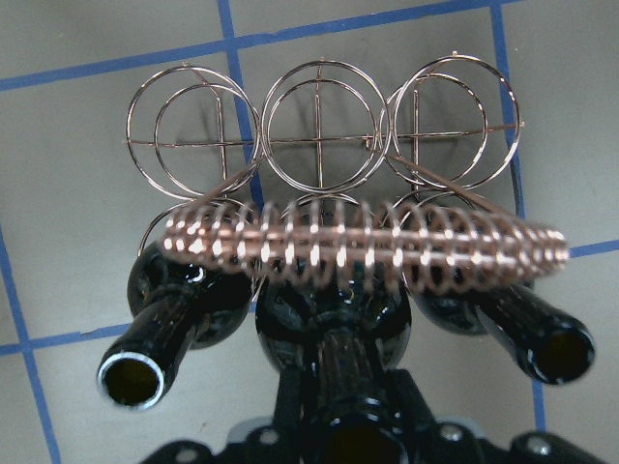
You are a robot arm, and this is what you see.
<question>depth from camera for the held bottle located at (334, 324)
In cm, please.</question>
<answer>16.6 centimeters.</answer>
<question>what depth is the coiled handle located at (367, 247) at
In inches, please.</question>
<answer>3.6 inches.</answer>
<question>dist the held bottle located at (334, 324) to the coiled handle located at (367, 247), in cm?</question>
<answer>8.2 centimeters.</answer>
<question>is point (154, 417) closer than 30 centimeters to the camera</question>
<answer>No.</answer>
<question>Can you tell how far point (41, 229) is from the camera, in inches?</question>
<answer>16.1 inches.</answer>
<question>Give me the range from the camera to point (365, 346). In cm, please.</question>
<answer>15.4 centimeters.</answer>
